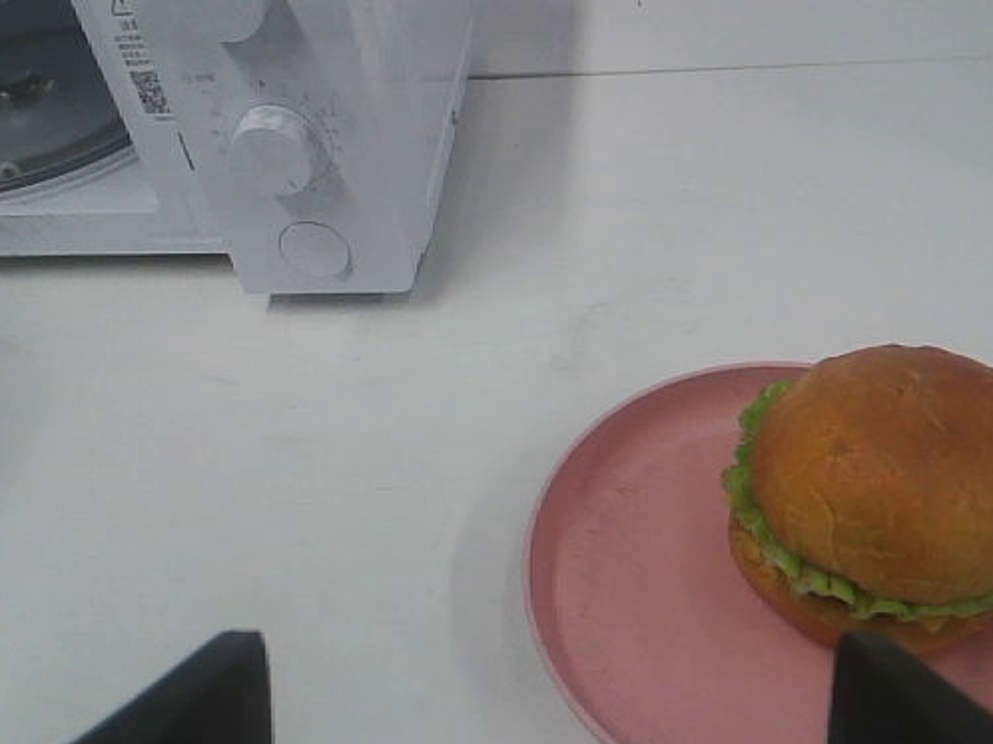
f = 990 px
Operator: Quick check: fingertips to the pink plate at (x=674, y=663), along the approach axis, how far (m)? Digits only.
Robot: 0.229
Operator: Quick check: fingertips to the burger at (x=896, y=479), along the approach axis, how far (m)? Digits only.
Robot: 0.194
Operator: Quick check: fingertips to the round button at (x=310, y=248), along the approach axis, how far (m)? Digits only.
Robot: 0.413
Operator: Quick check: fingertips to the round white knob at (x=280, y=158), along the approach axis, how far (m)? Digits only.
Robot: 0.368
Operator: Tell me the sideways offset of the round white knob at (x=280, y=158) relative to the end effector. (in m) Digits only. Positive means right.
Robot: -0.116
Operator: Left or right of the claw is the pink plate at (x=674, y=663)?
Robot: right
